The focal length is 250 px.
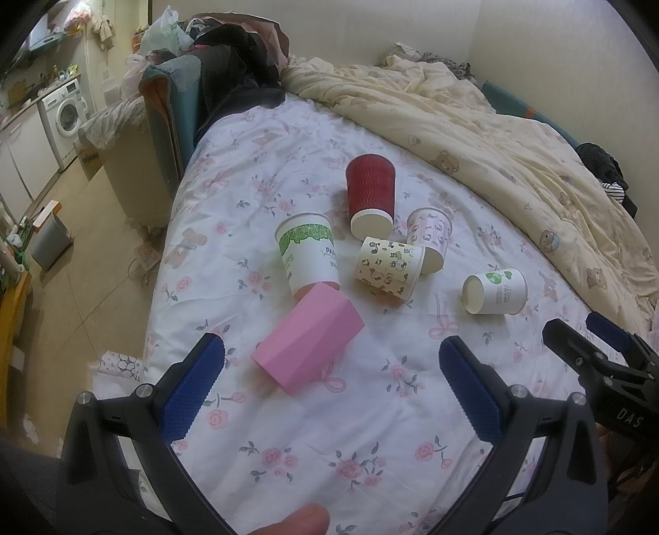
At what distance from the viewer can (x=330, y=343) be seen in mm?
216

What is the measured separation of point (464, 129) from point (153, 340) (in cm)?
89.3

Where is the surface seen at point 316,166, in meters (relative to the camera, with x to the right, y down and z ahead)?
(-0.028, -0.187, 0.460)

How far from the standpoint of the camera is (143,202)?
0.685 metres

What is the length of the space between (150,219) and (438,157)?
96.9cm

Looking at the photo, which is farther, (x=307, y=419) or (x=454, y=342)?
(x=307, y=419)

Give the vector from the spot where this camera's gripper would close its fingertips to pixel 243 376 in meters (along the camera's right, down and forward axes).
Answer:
(-0.086, 0.075, 0.090)

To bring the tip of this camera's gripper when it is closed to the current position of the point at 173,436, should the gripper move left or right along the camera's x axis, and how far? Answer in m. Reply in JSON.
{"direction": "left", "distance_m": 0.052}

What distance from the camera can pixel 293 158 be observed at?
1.535 ft

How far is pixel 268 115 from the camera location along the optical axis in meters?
0.584

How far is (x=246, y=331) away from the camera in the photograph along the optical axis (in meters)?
0.255

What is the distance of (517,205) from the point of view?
41.9cm

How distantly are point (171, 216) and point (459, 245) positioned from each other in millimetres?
497

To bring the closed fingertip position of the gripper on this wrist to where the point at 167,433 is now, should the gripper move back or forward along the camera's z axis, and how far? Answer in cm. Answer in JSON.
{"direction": "back", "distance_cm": 7.6}

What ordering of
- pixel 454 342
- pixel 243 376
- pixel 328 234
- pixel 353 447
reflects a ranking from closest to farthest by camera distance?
pixel 454 342, pixel 353 447, pixel 243 376, pixel 328 234

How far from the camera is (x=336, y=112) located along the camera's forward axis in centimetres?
67.7

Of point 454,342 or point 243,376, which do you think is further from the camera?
point 243,376

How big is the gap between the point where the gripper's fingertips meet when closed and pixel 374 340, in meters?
0.162

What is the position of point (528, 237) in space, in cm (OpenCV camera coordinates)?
(42.6, -5.9, 42.6)

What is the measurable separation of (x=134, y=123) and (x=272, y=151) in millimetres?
431

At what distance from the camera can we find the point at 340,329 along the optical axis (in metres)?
0.222

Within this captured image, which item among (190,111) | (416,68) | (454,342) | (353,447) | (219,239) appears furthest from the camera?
(416,68)

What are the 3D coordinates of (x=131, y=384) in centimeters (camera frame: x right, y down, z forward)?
(-49.0, 29.5, 42.1)

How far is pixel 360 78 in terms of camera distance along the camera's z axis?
891 millimetres

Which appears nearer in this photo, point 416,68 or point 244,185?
point 244,185

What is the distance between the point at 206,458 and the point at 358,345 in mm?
197

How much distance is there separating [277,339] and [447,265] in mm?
285
